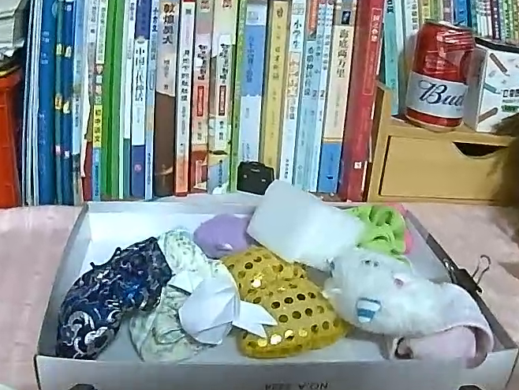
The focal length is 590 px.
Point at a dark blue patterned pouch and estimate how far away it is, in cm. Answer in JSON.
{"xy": [111, 297], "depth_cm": 33.0}
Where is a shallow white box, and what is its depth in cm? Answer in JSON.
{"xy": [269, 380], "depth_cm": 33.3}
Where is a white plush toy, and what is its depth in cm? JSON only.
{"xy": [391, 293], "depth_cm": 36.1}
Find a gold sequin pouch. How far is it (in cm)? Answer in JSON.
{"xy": [285, 297], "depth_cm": 38.5}
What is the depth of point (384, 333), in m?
0.37
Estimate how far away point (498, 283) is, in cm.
50.7
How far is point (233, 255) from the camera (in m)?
0.44
